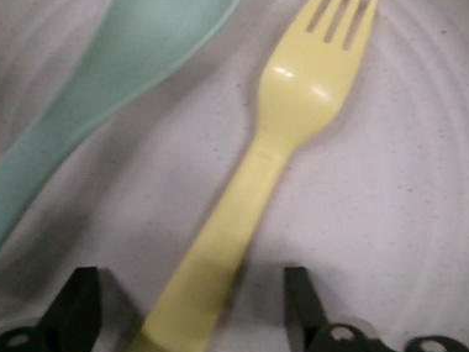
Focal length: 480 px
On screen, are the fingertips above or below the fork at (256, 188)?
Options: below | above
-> below
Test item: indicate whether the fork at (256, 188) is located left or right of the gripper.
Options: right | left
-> right
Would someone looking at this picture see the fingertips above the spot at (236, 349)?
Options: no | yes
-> yes
